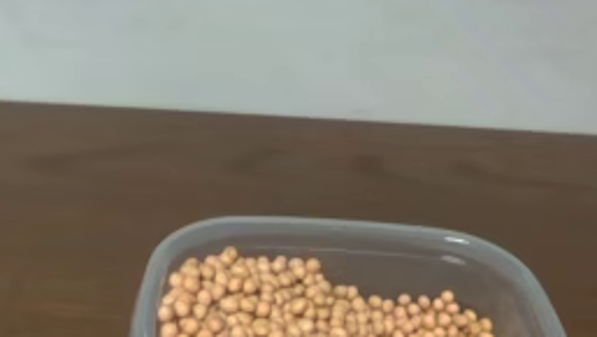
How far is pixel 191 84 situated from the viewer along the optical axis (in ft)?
2.02

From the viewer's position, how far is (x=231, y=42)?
602mm

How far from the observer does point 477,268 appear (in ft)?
1.09

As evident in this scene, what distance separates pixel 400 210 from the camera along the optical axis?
0.51m

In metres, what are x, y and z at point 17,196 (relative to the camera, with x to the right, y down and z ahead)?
(-0.182, 0.018, 0.479)

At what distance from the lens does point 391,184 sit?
0.54 meters

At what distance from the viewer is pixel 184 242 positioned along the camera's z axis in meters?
0.31

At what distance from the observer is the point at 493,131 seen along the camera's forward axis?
645 millimetres

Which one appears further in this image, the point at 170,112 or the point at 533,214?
the point at 170,112

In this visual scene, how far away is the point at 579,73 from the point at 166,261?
452 millimetres

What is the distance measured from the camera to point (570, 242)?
49.3 centimetres

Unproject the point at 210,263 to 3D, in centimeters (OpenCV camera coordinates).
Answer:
(-3.7, 4.0, 31.0)

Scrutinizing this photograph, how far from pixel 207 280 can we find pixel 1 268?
0.17m

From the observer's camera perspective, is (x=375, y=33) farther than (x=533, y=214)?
Yes

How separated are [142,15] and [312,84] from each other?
0.14 meters

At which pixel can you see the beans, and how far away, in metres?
(319, 331), 0.296 metres

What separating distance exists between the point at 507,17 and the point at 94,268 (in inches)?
14.99

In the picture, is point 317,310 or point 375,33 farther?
point 375,33
